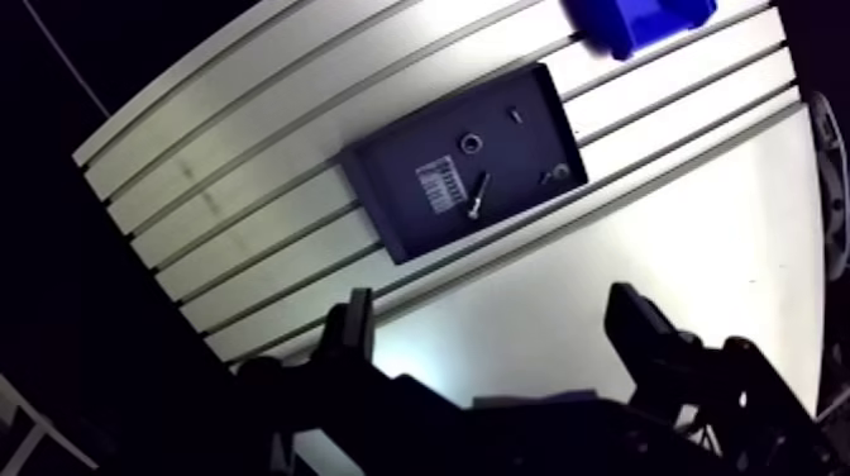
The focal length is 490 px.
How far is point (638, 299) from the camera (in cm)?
14.9
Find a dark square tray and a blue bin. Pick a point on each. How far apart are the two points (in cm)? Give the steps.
Dark square tray: at (414, 176), depth ≈ 47.0 cm
Blue bin: at (624, 23), depth ≈ 34.6 cm
Gap in the image plane ≈ 21.1 cm
Depth gap = 47.0 − 34.6 = 12.4 cm
Total distance = √(gap in the image plane² + depth gap²) = √(21.1² + 12.4²) = 24.5 cm
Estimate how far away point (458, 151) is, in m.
0.460
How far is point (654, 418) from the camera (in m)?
0.085
